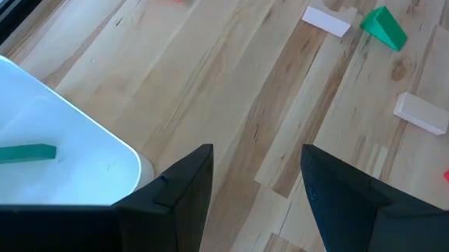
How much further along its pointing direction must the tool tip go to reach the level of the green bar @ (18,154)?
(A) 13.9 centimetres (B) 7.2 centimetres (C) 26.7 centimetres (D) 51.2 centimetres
A
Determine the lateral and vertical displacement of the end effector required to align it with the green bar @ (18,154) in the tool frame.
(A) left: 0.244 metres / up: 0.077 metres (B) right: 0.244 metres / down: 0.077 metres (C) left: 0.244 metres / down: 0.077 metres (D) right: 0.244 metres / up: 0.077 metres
C
